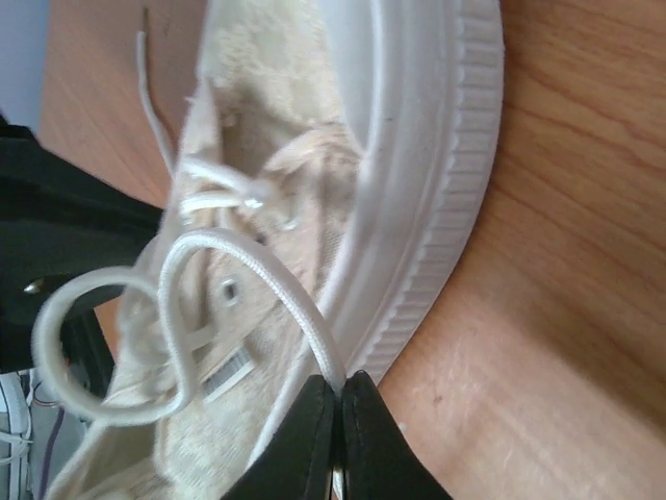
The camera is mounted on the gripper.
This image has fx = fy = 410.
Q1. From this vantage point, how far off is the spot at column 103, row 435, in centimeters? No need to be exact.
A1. 15 centimeters

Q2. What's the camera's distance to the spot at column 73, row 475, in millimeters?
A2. 145 millimeters

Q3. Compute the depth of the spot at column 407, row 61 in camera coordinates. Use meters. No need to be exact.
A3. 0.09 meters

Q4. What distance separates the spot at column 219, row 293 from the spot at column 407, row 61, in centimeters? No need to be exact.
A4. 8 centimeters

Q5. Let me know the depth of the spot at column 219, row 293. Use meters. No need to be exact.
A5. 0.12 meters

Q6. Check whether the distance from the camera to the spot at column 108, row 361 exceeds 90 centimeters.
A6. No

